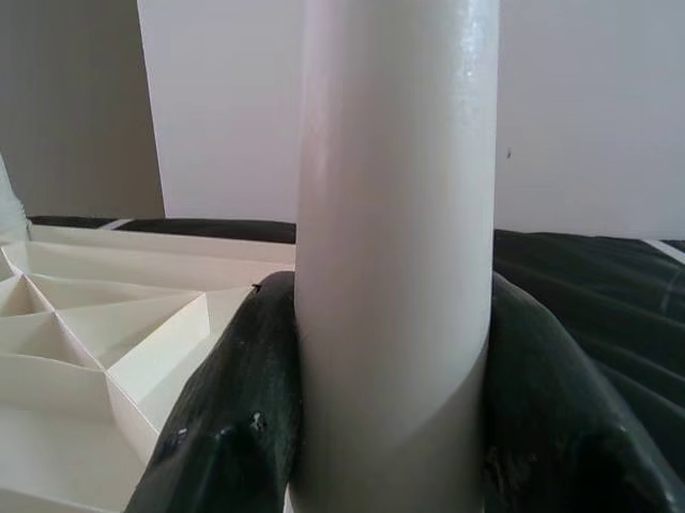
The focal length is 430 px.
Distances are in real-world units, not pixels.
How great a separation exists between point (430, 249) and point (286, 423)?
32mm

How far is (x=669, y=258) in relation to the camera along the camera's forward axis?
547mm

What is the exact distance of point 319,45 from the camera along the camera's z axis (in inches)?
2.51

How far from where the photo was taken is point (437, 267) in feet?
0.199

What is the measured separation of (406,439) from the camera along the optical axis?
2.49 inches

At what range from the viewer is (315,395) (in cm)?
6.7

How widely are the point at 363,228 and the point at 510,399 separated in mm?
32

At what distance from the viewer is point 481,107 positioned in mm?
62

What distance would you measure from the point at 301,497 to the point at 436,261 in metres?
0.045

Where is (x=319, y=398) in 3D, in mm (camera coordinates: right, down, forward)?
(-4, 23, 66)

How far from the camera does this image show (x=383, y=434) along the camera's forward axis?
0.063m

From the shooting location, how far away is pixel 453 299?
0.201 feet

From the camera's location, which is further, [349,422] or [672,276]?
[672,276]

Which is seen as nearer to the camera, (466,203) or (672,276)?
(466,203)

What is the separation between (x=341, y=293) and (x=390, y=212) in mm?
13

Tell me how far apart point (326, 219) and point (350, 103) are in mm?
17

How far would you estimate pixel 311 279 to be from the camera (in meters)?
0.066

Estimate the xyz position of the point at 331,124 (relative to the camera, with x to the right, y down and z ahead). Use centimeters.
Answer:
(-0.2, -1.8, 6.3)

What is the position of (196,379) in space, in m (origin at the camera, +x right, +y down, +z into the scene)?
(-0.021, 0.019, 0.062)

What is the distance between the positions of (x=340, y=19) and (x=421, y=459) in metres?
0.065

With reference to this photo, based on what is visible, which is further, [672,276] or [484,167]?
[672,276]
